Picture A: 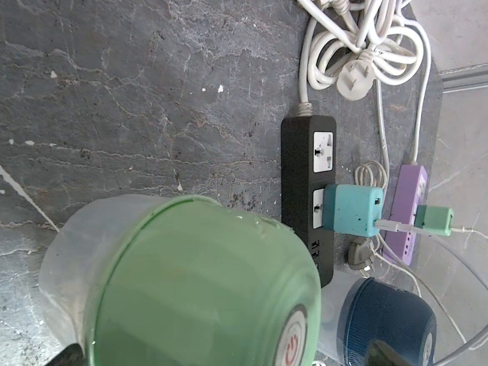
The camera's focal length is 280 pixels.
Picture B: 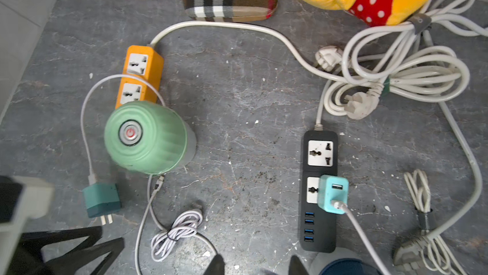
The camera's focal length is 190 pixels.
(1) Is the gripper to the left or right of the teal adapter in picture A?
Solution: left
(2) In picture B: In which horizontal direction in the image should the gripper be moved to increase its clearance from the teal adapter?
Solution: left
